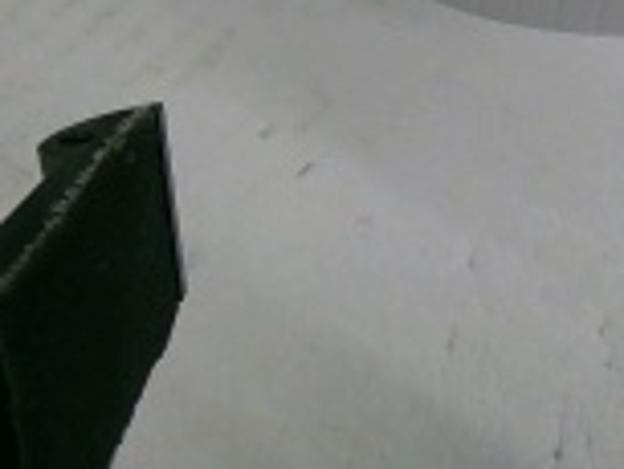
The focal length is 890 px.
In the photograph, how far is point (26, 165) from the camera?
0.198 metres

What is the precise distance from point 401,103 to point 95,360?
125 millimetres

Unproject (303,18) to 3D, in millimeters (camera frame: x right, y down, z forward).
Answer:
(-1, -54, 223)

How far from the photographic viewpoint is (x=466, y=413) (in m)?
0.151

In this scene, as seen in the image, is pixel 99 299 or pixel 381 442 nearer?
pixel 99 299

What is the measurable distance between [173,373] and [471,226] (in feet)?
0.209

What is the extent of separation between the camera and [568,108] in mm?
195

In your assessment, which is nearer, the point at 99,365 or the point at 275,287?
the point at 99,365

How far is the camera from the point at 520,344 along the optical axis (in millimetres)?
159

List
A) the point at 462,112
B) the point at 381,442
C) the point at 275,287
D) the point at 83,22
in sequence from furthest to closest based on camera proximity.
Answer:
1. the point at 83,22
2. the point at 462,112
3. the point at 275,287
4. the point at 381,442

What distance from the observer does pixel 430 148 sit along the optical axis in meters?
0.191

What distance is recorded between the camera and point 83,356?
8.9 centimetres

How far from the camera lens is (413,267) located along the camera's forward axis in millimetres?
172

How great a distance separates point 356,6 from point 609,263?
0.318ft

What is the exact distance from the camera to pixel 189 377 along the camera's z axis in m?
0.161

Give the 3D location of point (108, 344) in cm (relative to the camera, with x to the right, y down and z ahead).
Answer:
(-2.0, 1.1, 9.4)

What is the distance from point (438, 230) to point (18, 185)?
0.290 ft

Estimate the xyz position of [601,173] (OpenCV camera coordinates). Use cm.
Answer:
(6.2, -1.3, 18.2)

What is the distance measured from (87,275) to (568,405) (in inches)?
3.64

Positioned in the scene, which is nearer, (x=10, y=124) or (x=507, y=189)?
(x=507, y=189)

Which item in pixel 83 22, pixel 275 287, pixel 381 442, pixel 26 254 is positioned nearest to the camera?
pixel 26 254

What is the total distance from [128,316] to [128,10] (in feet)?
0.488

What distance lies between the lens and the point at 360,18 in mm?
221
